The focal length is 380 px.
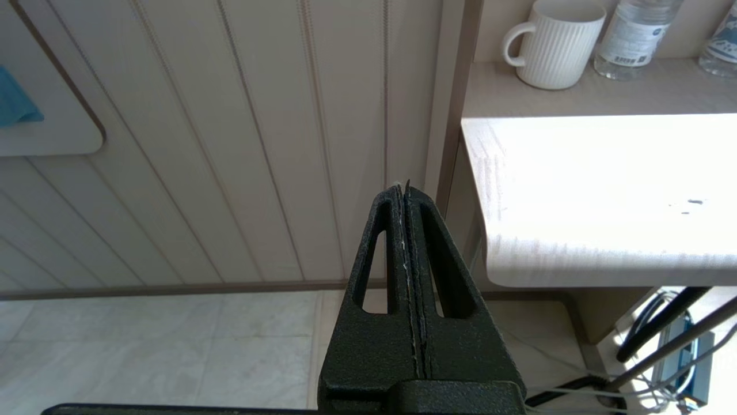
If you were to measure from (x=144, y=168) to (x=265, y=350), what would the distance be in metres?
0.535

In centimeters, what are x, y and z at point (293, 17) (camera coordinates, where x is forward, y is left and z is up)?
(54.9, 11.0, 28.5)

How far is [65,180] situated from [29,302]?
660 millimetres

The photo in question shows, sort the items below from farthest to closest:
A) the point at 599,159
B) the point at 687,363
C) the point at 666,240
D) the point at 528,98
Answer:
the point at 687,363 → the point at 528,98 → the point at 599,159 → the point at 666,240

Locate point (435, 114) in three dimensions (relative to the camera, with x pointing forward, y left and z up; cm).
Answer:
(57.3, -10.1, 14.9)

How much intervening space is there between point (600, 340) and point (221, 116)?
1041mm

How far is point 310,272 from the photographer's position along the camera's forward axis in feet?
3.435

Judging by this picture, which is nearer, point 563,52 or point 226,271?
point 563,52

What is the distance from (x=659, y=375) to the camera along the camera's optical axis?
0.903m

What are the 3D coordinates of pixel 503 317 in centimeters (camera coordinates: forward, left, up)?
(106.5, -37.9, -29.4)

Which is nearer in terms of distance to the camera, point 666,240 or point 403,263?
point 403,263

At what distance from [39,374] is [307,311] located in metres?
0.740

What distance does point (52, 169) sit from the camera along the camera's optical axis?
77.0cm

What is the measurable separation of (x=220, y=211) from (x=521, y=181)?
678 mm

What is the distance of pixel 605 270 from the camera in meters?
0.363

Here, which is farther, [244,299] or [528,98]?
[244,299]

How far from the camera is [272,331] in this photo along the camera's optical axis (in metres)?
1.020

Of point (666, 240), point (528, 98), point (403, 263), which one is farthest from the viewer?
point (528, 98)

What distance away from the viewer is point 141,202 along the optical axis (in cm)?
83.7

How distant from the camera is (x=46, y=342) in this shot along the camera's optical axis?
1083 mm

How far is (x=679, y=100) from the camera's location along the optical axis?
494 millimetres

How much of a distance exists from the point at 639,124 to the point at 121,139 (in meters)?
0.837

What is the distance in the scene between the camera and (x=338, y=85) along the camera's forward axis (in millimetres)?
629
